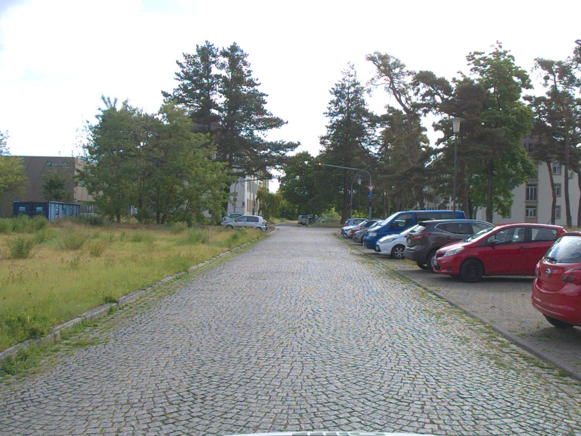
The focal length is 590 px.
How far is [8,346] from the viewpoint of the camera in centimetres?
669

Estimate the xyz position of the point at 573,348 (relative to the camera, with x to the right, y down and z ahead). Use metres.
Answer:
(3.73, 1.64, 7.63)

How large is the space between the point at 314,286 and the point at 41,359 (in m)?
7.53

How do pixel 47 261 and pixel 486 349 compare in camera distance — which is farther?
pixel 47 261

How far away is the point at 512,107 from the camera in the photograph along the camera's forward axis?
6289 centimetres

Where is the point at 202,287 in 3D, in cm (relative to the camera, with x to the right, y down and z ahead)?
(-196, 147, 1308)

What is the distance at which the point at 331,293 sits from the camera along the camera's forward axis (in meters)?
12.3

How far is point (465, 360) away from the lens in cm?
658

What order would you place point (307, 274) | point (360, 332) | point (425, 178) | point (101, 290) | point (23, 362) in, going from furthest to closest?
point (425, 178)
point (307, 274)
point (101, 290)
point (360, 332)
point (23, 362)

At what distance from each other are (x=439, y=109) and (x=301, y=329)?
143ft

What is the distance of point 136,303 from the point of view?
11049mm

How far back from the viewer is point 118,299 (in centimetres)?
1057

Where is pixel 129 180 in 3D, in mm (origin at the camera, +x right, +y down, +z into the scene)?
(-12409, -2795, 45582)

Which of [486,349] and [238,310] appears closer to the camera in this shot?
[486,349]

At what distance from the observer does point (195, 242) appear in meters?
25.5

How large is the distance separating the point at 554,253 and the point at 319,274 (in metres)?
8.33

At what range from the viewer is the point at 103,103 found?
49.8 metres

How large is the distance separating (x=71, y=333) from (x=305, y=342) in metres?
3.24

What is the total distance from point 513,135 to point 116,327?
58.1m

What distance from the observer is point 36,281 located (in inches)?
474

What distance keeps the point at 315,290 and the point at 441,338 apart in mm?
4889

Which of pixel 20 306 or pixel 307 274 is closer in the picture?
pixel 20 306

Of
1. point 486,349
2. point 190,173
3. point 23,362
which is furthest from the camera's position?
point 190,173
